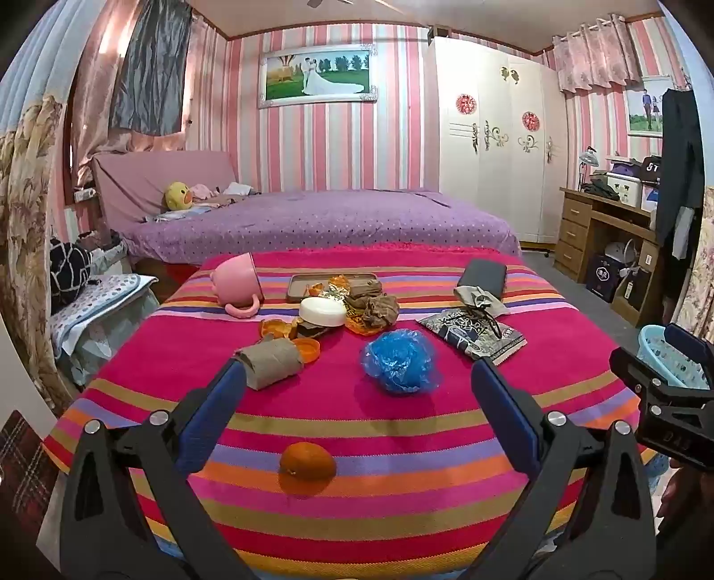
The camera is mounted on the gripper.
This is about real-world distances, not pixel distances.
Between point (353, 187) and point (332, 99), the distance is 1.06 metres.
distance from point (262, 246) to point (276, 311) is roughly 0.83 metres
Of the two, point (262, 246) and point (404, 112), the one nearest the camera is point (262, 246).
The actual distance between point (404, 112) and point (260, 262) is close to 2.86 metres.
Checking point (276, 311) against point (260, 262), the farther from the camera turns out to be point (260, 262).
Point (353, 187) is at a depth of 2.95 metres.
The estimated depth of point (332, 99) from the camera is 2.52 metres.
